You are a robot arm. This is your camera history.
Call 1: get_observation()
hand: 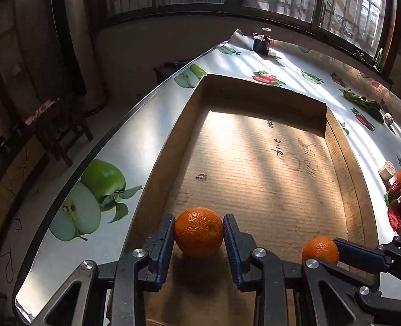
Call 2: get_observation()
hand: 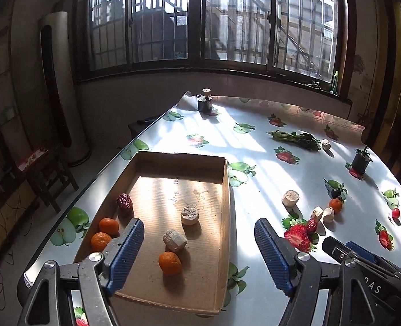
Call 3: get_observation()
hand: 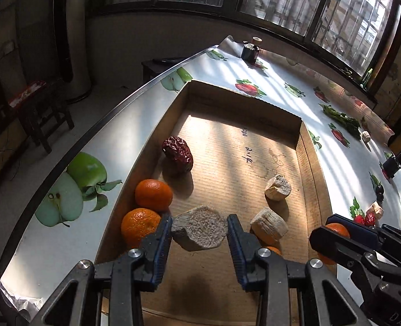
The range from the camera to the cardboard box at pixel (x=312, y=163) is 21 centimetres.
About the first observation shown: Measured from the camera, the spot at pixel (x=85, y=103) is 141 centimetres away.
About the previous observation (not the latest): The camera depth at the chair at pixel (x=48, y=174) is 127 centimetres.
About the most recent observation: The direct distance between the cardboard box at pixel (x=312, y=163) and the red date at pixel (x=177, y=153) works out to 18 centimetres.
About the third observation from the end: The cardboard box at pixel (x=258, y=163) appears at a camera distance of 18 centimetres.
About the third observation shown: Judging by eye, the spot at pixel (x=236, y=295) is 12 centimetres from the camera.
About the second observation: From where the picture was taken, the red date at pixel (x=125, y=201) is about 28 centimetres away.
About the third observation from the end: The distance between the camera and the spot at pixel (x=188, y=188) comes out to 16 centimetres.
